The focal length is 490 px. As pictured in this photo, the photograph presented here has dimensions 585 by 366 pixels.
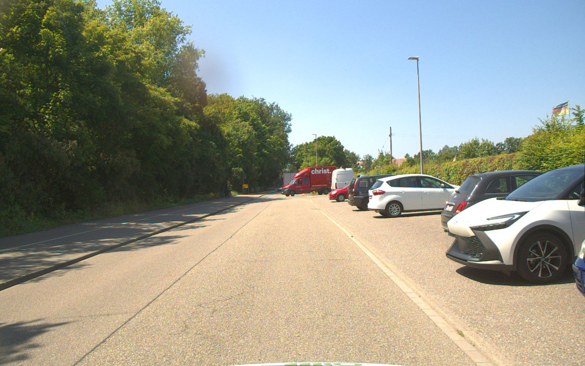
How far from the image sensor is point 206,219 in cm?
2432

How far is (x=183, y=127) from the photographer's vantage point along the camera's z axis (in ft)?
130

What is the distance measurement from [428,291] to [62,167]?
20.7m

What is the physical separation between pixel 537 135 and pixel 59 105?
20.5m

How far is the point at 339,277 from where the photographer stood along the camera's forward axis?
25.9ft

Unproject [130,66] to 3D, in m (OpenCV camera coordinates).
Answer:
(-10.73, -6.91, 31.58)

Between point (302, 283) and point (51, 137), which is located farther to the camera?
point (51, 137)

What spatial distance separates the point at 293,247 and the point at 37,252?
6.41 m

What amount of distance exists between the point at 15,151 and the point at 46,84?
23.4ft

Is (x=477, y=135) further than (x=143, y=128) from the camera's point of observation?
No

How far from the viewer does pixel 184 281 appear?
303 inches

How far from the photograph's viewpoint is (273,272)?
8.34 m

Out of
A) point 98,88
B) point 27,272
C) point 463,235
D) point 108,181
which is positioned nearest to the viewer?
point 463,235

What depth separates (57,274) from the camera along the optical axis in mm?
9502

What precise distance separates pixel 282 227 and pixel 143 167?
74.5 feet

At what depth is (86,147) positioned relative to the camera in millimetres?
23265

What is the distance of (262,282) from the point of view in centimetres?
754

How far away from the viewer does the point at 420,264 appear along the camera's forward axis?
8.73 m

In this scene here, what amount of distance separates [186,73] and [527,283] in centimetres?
4775

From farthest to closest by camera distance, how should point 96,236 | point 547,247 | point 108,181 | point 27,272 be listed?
point 108,181
point 96,236
point 27,272
point 547,247

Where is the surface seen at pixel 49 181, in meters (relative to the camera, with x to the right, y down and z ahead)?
(-11.34, 0.08, 22.53)

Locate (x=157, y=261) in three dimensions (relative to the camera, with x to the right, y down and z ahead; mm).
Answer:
(-2893, 1615, 10188)
